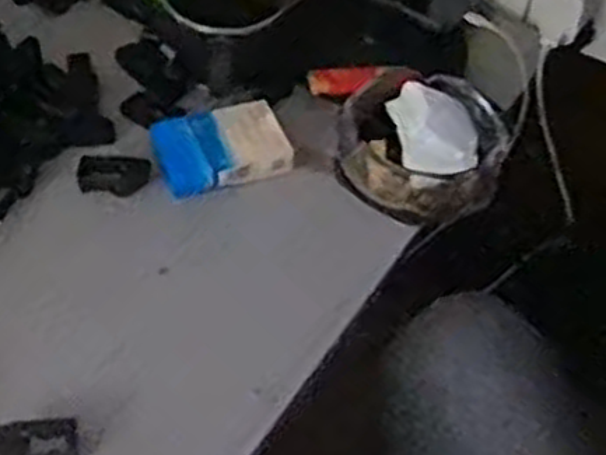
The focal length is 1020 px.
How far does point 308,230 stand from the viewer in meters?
0.694

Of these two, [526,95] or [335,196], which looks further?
[526,95]

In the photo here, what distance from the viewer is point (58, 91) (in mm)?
723

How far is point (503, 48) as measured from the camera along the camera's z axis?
829 millimetres

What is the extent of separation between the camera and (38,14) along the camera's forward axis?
832mm

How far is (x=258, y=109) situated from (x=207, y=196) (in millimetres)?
81

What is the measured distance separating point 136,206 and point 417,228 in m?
0.189

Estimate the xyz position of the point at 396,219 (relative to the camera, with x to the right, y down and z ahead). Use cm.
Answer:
(6.3, -0.6, 69.9)

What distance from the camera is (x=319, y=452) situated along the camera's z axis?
2.141ft

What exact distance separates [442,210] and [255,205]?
0.412 feet

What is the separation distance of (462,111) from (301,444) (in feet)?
0.816

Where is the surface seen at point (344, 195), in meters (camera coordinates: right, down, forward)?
(0.029, -0.022, 0.708)

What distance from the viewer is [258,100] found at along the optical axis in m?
0.739

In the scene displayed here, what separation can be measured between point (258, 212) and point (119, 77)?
6.36 inches

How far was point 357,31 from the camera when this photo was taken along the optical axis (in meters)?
0.800

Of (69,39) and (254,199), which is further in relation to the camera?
(69,39)

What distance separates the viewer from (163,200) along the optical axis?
2.270ft

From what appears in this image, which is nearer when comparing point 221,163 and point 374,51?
point 221,163

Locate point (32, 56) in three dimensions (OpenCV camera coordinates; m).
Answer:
(-0.196, -0.124, 0.726)

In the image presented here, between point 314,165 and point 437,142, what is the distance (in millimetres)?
94

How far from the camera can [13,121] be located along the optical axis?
69.4 centimetres
